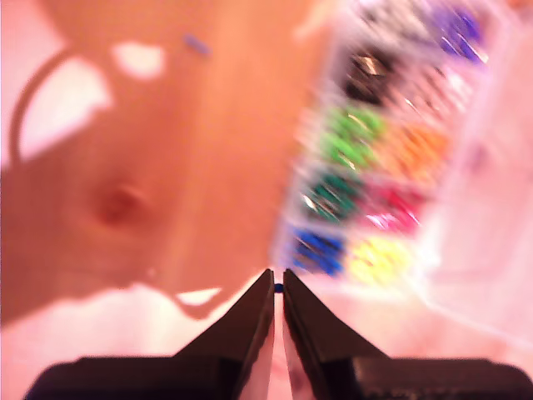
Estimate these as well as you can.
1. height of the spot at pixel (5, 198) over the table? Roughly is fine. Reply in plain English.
Its height is 0mm.
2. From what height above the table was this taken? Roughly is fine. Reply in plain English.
It's 152mm up.
